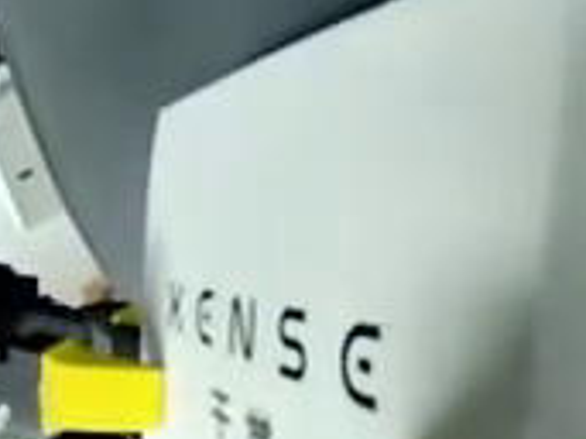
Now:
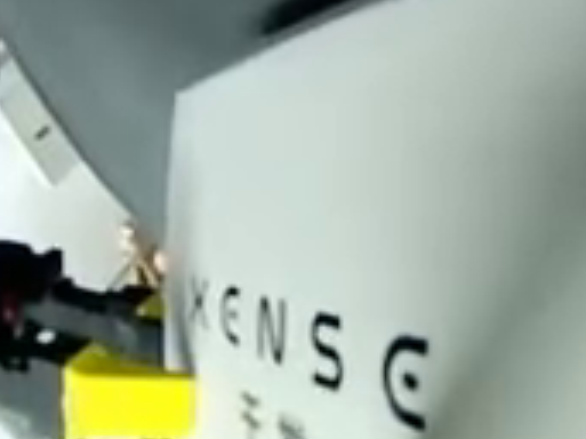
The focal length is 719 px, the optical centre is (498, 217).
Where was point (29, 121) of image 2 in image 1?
[14, 159]
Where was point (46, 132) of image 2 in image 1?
[29, 173]
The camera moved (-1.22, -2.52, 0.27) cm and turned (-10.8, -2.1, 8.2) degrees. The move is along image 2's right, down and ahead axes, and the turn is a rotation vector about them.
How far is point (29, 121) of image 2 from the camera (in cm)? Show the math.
In image 1: (14, 159)
Lens distortion: too large to triangulate
Estimated depth ≈ 230.5 cm
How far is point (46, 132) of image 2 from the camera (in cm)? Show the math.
In image 1: (29, 173)
Lens distortion: too large to triangulate
Estimated depth ≈ 237.8 cm
